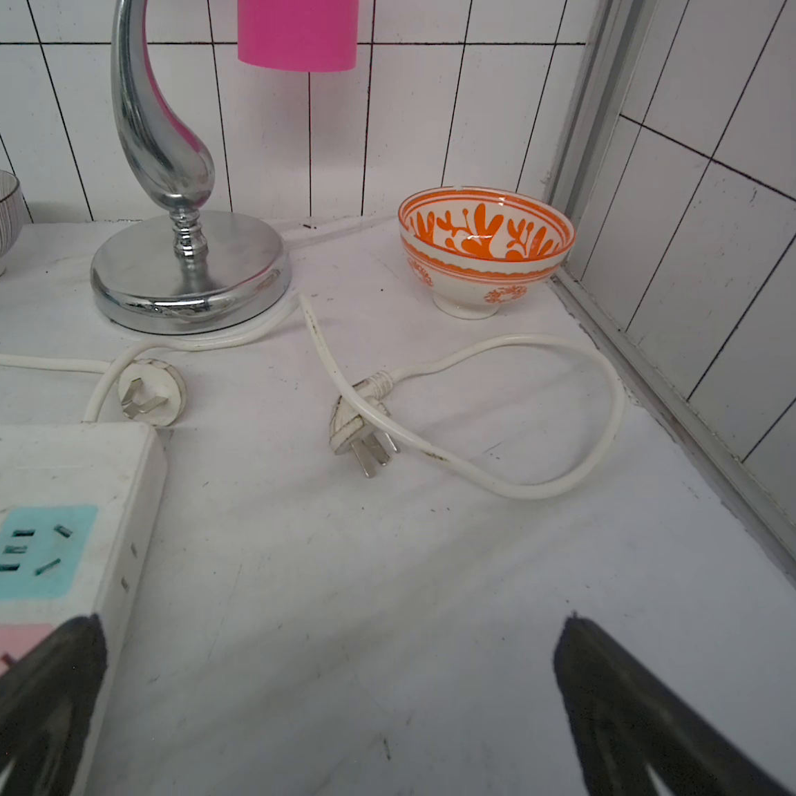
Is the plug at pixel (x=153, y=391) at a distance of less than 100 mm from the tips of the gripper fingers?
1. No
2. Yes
1

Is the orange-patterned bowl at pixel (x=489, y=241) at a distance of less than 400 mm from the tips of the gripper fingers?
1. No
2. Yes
2

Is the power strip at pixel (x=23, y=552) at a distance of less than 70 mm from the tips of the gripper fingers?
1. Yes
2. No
2

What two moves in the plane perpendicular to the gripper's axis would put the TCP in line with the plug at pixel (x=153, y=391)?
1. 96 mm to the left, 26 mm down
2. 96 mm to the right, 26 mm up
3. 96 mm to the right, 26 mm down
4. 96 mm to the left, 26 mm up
1

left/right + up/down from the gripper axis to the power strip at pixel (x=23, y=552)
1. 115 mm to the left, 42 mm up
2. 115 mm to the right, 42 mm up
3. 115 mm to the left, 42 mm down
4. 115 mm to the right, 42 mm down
3

